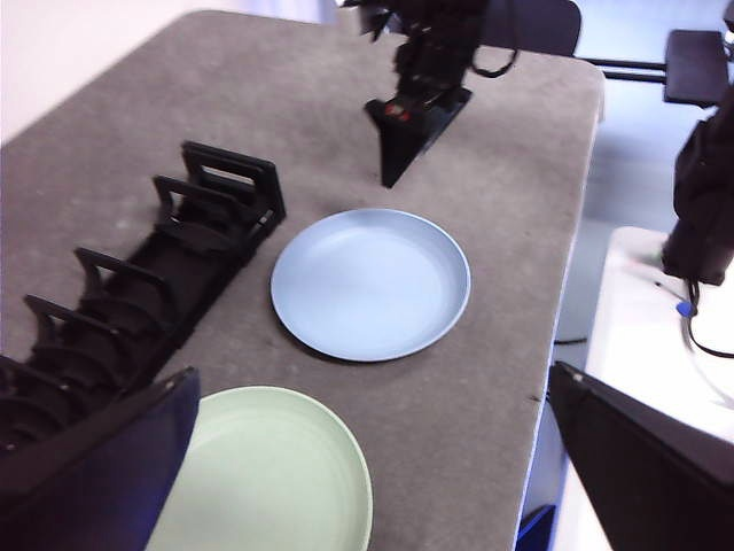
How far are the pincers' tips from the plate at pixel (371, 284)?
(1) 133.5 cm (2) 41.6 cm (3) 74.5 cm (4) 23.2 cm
2
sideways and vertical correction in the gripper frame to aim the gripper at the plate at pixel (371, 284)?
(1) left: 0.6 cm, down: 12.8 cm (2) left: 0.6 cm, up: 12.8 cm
1
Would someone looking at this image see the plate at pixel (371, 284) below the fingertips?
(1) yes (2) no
2
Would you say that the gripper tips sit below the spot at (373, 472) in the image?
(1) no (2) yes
1
